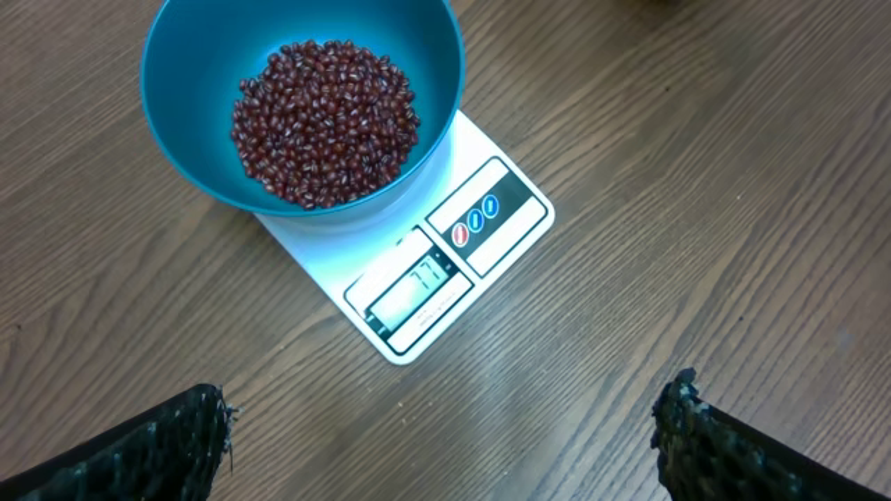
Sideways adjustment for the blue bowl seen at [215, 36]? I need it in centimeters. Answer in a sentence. Centering the tool tip on the blue bowl seen at [215, 36] calls for a sideways translation of 13.9 centimeters left.
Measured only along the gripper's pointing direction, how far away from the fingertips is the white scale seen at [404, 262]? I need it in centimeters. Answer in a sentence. The remaining forward travel before the fingers are even with the white scale seen at [404, 262] is 19.3 centimeters.
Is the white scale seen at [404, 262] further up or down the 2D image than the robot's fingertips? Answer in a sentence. The white scale seen at [404, 262] is further up in the 2D image.
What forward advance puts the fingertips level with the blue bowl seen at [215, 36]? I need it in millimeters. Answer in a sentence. The blue bowl seen at [215, 36] lies ahead of the gripper tips, along the gripper axis, by 227 millimeters.
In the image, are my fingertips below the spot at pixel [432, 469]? No.
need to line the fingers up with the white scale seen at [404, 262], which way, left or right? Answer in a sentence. Aligning the TCP with the white scale seen at [404, 262] requires a shift to the left.
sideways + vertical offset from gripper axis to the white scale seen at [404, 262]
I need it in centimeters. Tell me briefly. Shift 2.8 centimeters left and 6.5 centimeters down.
